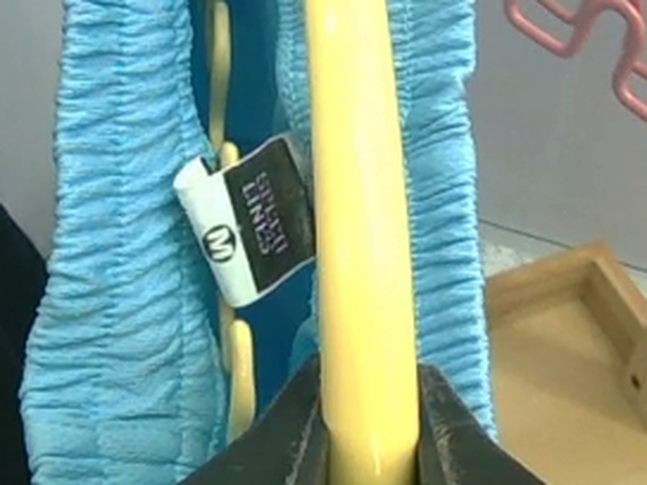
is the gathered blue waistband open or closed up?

the waistband is open, with the inside showing.

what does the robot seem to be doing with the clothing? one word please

hanging

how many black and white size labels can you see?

just one

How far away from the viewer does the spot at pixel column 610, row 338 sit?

approximately 67.8 cm

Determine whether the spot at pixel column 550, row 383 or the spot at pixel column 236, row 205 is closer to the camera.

the spot at pixel column 236, row 205

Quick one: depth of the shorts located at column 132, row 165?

approximately 17.7 cm

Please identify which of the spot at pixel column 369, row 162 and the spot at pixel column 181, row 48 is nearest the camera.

the spot at pixel column 369, row 162

